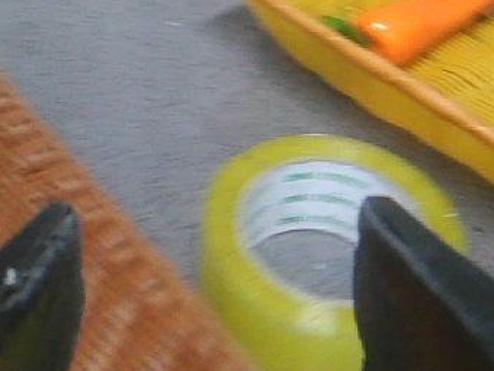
Prompt: Suppose a pointer is wrongly resting on the yellow tape located at 292,182 instead of the orange carrot located at 401,29. To fix it, should it slide left or right in the picture?
Response: right

Prompt: Rotating the picture 90 degrees counterclockwise, which would sit farther left, the orange carrot located at 401,29 or the yellow tape located at 292,182?
Response: the orange carrot

